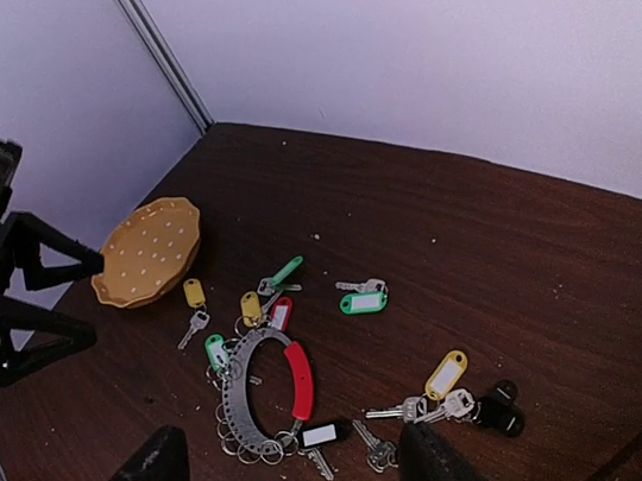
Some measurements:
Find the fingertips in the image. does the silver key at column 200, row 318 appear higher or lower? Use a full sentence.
In the image, the silver key at column 200, row 318 appears higher than the fingertips.
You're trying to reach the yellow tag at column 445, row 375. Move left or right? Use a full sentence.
The yellow tag at column 445, row 375 is positioned to the gripper's right.
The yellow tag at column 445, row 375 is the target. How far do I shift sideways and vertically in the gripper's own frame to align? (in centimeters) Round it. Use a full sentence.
Move the gripper 13 cm to the right and 15 cm down.
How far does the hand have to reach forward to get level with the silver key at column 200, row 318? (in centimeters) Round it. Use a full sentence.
The silver key at column 200, row 318 lies ahead of the gripper tips, along the gripper axis, by 32 cm.
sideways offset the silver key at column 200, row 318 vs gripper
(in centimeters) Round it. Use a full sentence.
To line the gripper up with the silver key at column 200, row 318, it needs to move 10 cm to the left.
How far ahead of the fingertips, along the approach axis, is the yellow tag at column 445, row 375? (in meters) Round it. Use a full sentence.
The approach depth from the fingertips to the yellow tag at column 445, row 375 is about 0.17 m.
